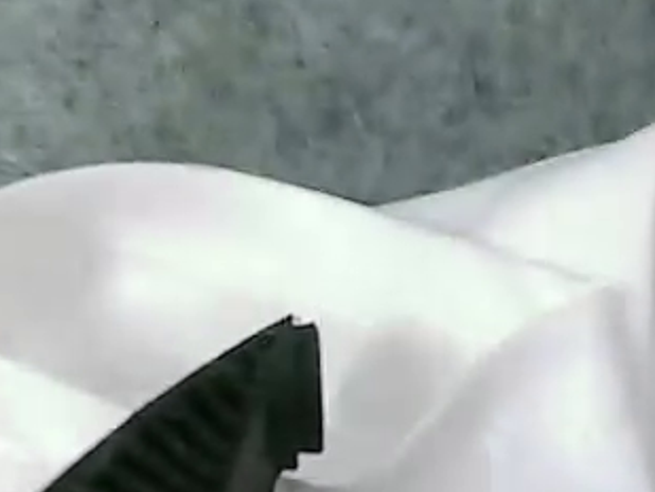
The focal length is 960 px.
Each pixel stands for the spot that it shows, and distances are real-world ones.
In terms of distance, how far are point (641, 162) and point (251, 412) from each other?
73mm

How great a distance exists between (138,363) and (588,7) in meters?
0.092

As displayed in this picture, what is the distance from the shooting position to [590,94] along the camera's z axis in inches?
6.05

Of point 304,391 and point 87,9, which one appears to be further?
point 87,9

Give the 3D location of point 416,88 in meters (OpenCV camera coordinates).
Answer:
(0.015, -0.026, 0.160)

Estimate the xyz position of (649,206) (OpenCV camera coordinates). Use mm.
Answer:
(49, -6, 144)

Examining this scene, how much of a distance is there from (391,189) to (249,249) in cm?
2.8

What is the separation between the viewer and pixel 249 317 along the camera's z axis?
0.155 m

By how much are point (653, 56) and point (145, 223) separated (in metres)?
0.085

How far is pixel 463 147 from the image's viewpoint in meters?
0.160

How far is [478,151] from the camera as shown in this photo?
0.160m

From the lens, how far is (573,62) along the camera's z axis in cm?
15.3

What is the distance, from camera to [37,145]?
17.8 centimetres

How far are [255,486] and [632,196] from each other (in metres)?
0.072

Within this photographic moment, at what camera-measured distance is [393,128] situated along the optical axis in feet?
0.532

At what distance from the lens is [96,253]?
0.157 meters

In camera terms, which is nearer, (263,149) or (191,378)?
(191,378)

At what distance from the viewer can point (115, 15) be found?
16.8cm

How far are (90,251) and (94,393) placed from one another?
2.3 cm

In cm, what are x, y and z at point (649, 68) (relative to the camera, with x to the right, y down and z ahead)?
(5.2, -2.8, 15.1)
